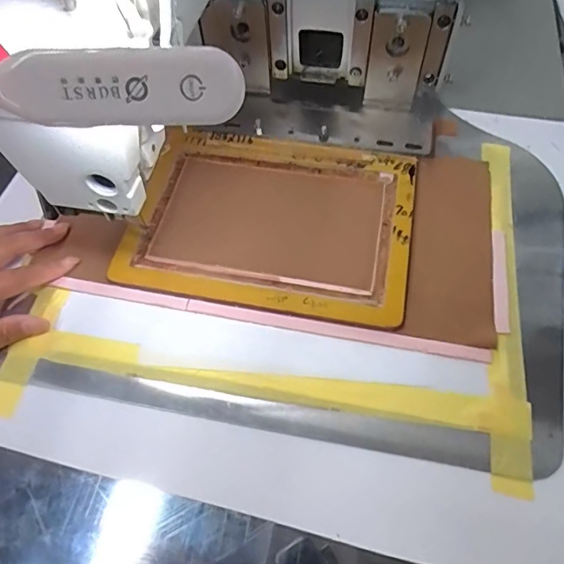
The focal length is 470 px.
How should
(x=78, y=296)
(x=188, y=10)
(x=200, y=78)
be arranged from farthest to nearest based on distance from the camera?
(x=78, y=296) → (x=188, y=10) → (x=200, y=78)

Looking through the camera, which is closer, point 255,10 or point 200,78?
point 200,78

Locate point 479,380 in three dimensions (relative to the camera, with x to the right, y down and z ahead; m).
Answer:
(0.134, 0.067, 0.321)

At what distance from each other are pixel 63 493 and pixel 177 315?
0.448 feet

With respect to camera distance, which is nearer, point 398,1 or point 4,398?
point 4,398

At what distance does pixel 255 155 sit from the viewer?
0.431 metres

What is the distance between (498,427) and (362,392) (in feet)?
0.291

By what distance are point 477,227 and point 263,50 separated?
24.4cm

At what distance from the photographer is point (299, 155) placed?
0.425m

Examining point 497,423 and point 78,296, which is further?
point 78,296

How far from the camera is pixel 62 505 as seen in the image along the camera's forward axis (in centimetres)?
29.5

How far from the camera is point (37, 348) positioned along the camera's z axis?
1.143 feet

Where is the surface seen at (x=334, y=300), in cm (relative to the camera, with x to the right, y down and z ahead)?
(3.9, 1.4, 35.4)

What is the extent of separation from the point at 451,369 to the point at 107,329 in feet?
0.836

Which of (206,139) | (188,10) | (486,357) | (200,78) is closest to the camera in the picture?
(200,78)

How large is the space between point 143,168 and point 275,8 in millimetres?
192

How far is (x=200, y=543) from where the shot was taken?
0.281 m

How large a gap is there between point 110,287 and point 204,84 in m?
0.224

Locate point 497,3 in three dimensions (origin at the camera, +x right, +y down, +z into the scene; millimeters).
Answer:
(244, -315, 534)

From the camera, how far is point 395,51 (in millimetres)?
401

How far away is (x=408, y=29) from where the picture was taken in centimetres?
38.3

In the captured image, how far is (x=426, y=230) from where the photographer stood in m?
0.384

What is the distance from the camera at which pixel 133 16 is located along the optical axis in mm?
231
